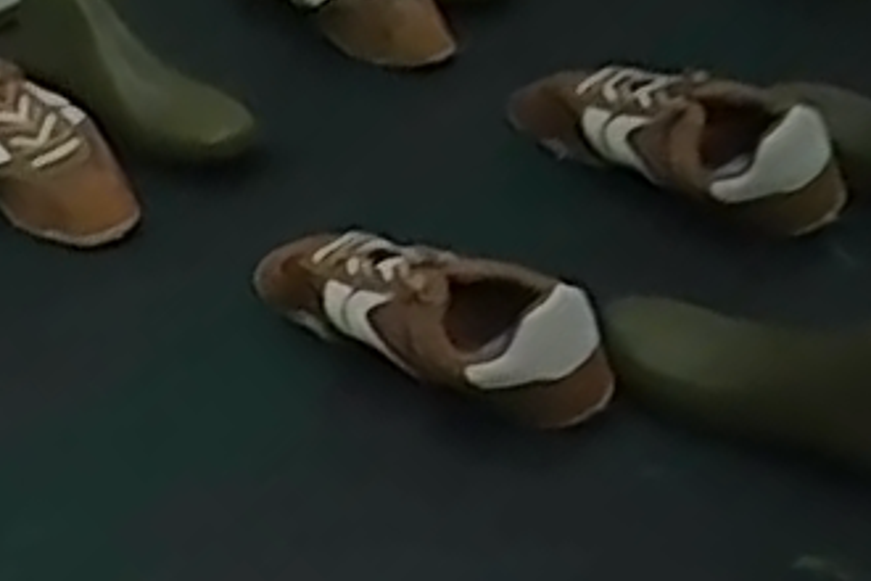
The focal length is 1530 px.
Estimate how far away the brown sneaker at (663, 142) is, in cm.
100.5
